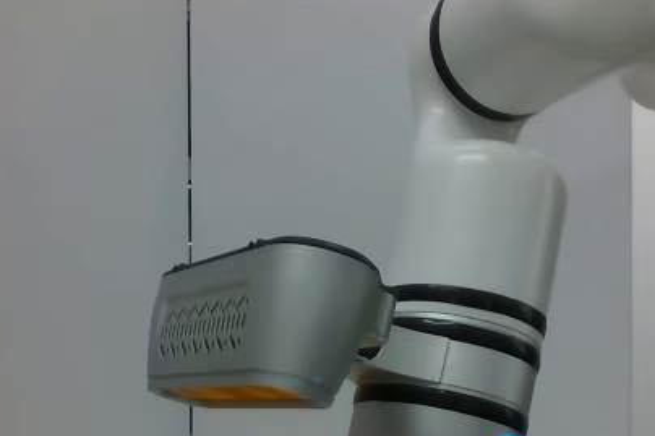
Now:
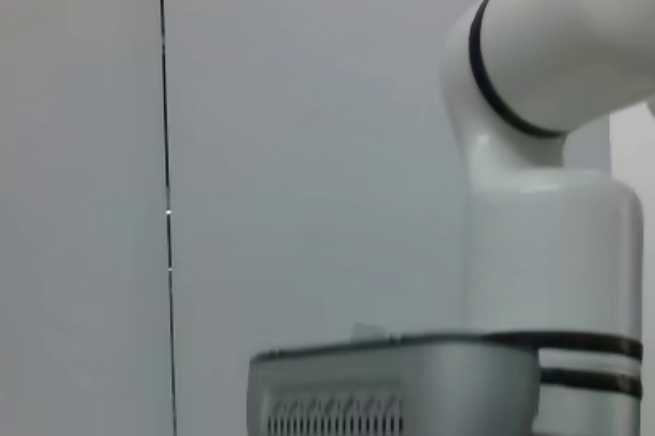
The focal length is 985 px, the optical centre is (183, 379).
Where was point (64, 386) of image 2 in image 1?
[81, 347]
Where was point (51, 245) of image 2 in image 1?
[71, 208]
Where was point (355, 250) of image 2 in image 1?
[374, 220]
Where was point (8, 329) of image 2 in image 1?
[28, 289]
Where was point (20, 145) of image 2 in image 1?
[43, 107]
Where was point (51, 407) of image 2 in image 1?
[68, 367]
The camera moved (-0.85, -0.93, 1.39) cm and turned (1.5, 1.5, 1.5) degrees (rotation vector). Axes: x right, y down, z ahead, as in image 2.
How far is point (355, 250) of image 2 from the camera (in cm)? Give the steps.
Same point in image 1: (374, 220)
Lens distortion: small
Without the rotation = (374, 220) rotated by (-1.5, -1.5, -1.5) degrees = (343, 242)
Shift in x = 343 - 355 = -12 px
Pixels from centre = 343 - 183 = 160 px
Depth = (focal length × move right - pixels from centre × move ahead) / shift = (985 × (-0.85) - 160 × 1.39) / (-12) = (-837.25 - 222.4) / (-12) = -1059.65 / (-12) = 88.3 cm
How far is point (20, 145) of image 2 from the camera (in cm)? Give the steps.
Same point in image 1: (43, 107)
Lens distortion: small
Without the rotation = (43, 107) rotated by (-1.5, -1.5, -1.5) degrees = (11, 138)
Shift in x = 11 - 20 = -9 px, too small to triangulate
Estimated depth ≈ 76.1 cm
